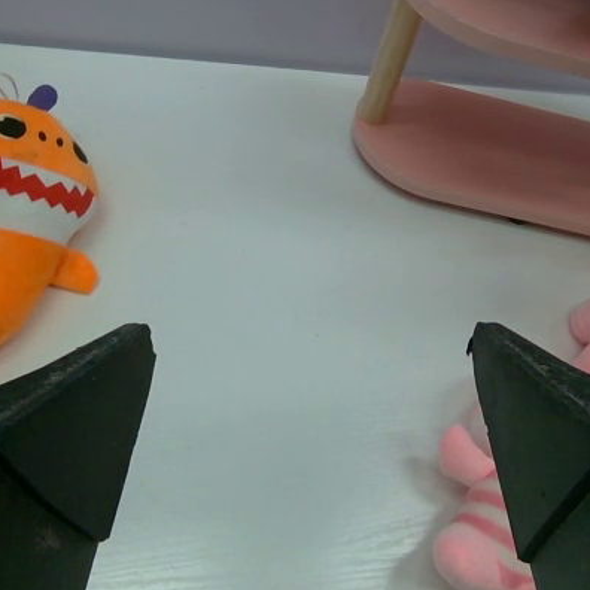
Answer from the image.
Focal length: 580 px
How far ahead of the fingertips, in the direction they point, is the shelf board @ (537, 8) in cm?
Answer: approx. 38.2 cm
What's the sideways correction so the jaws line up with the shelf board @ (537, 8) in cm?
Answer: 17.3 cm to the right
If I wanted my jaws lined up with the orange monster @ (11, 186), how far would I slide sideways in cm?
Answer: 21.8 cm to the left
How far must the arm move sideways so the gripper is aligned with the wooden post @ (401, 11) in cm?
Answer: 6.6 cm to the right
